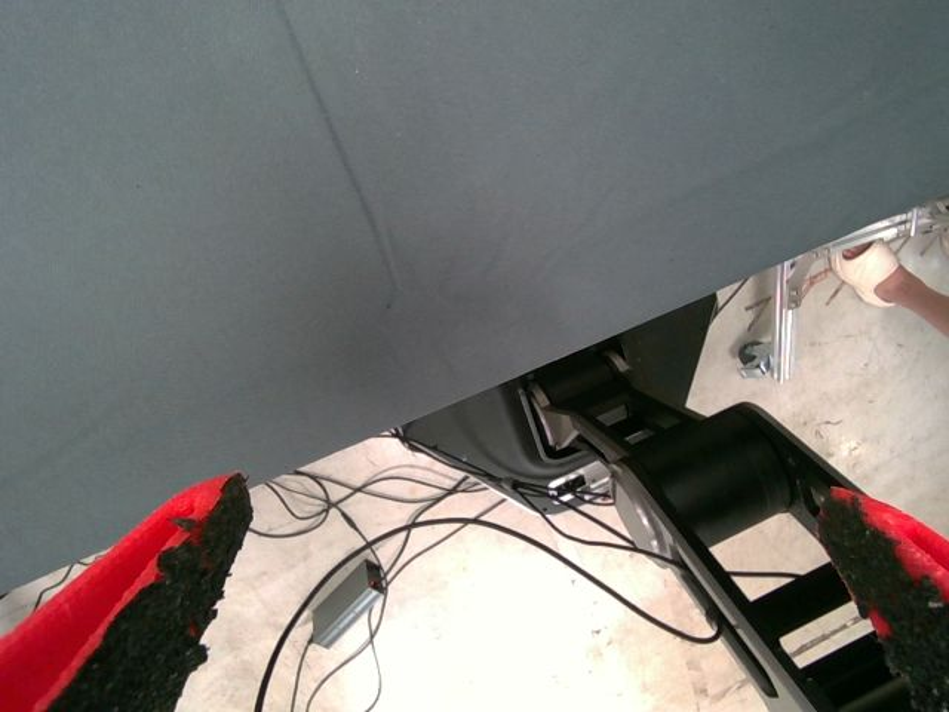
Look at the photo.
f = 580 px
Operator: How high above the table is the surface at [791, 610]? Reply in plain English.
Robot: Relative to the table, the height of the surface at [791, 610] is 2.1 cm.
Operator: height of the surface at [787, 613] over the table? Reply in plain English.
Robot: Measured up from the table, the surface at [787, 613] is at 2.2 cm.
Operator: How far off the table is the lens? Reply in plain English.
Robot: The camera is 26.9 cm above the table.
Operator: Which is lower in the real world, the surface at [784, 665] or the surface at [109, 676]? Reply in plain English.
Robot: Of the surface at [784, 665] and the surface at [109, 676], the surface at [784, 665] is lower.
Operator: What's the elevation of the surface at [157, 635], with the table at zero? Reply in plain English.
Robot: Measured up from the table, the surface at [157, 635] is at 21.0 cm.
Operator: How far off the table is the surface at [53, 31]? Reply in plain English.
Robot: The surface at [53, 31] is 0.0 cm above the table.
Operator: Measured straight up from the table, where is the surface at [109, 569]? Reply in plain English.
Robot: Relative to the table, the height of the surface at [109, 569] is 20.3 cm.
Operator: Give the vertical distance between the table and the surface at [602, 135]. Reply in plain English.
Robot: The surface at [602, 135] is 0.0 cm above the table.
